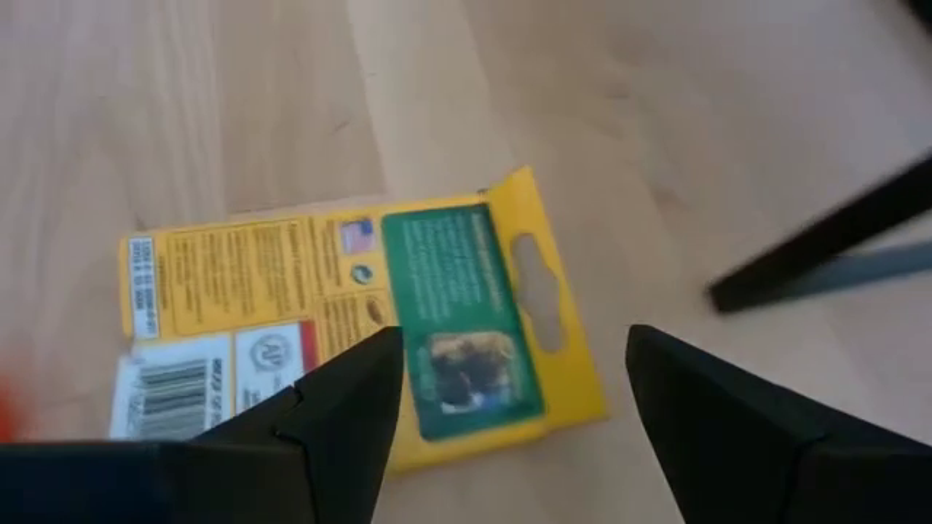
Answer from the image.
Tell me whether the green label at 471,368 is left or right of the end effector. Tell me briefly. With the gripper as reference, the green label at 471,368 sits to the left.
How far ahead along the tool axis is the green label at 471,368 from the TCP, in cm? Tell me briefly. The approach depth from the fingertips to the green label at 471,368 is about 1.3 centimetres.
